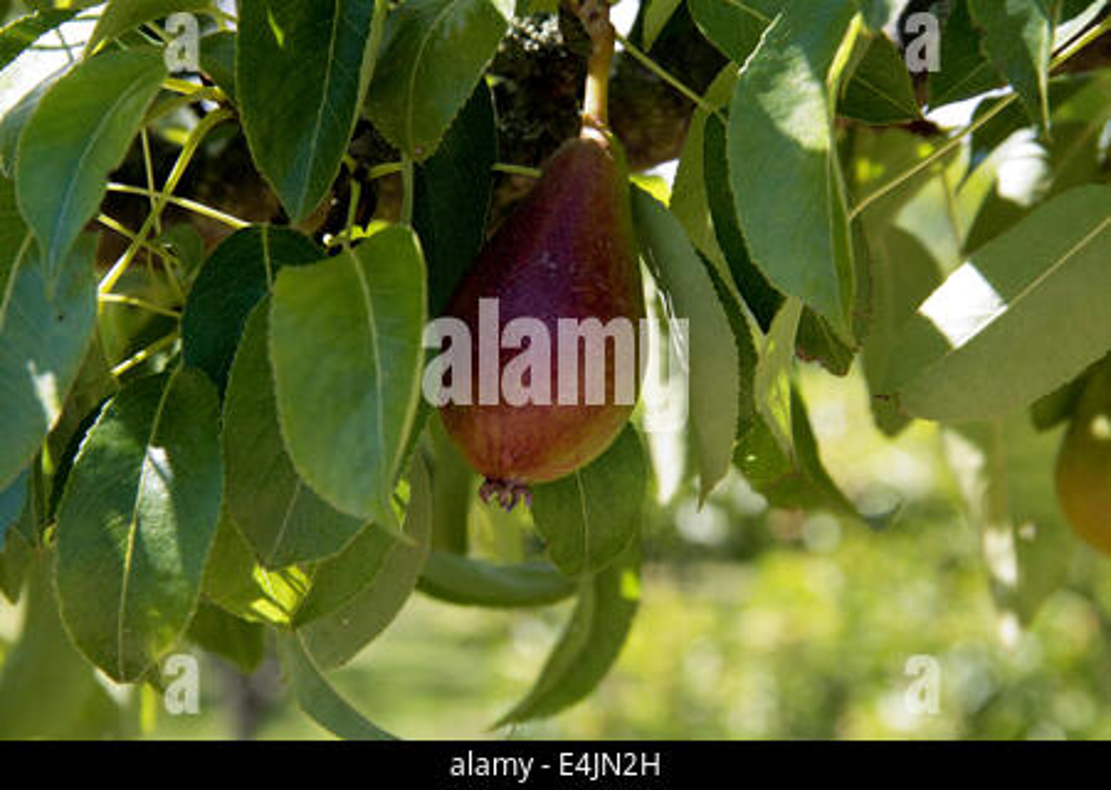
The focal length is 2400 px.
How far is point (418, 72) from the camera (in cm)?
59.2
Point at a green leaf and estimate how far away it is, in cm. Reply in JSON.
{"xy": [139, 522], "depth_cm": 57.0}
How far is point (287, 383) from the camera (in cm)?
51.7
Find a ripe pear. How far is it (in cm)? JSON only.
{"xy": [549, 290], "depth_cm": 58.8}
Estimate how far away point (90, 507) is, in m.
0.58
